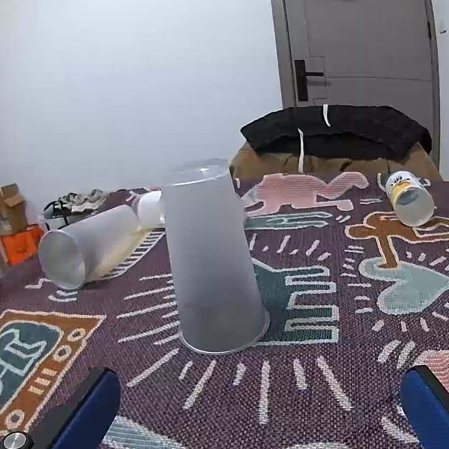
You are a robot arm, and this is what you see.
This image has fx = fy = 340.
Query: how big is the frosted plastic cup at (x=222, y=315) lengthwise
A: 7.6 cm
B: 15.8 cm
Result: B
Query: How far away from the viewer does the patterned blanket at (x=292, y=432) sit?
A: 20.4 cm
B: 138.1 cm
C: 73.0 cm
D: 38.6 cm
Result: A
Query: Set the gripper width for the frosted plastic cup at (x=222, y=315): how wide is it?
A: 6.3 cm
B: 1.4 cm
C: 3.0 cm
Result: A
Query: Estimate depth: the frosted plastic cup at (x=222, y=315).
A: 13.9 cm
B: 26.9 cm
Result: B
